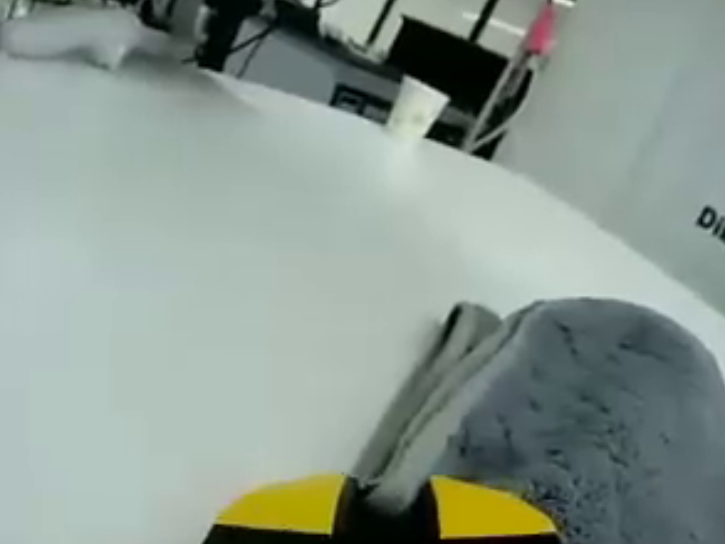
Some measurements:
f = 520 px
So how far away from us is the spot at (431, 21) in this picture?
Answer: 3.87 metres
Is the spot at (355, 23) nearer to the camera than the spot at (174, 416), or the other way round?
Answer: the spot at (174, 416)
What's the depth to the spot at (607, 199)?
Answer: 2.50 metres
